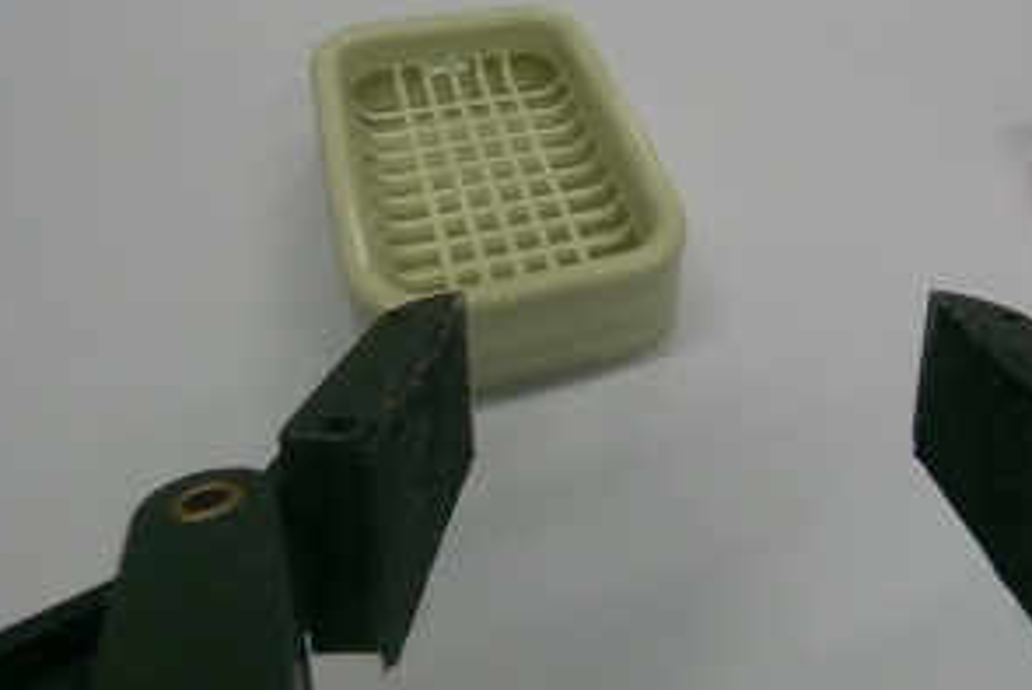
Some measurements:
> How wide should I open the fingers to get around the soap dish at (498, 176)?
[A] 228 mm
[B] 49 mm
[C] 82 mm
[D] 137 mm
[C]
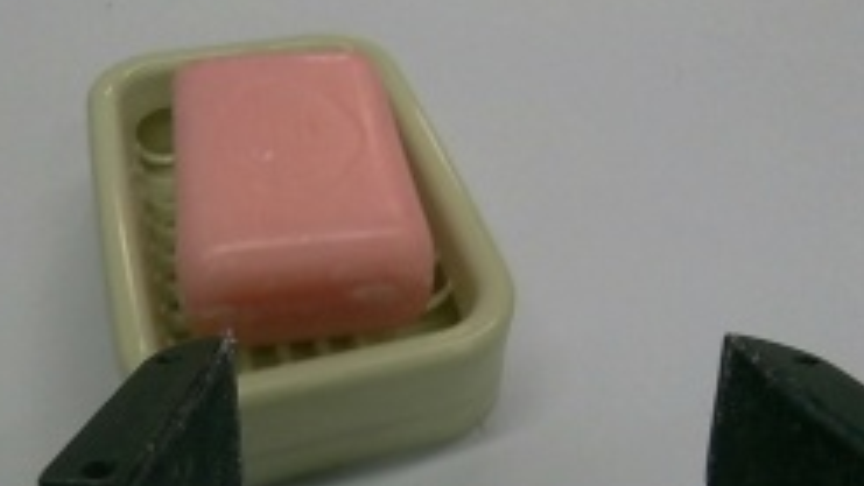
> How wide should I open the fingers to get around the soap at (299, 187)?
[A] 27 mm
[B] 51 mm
[B]
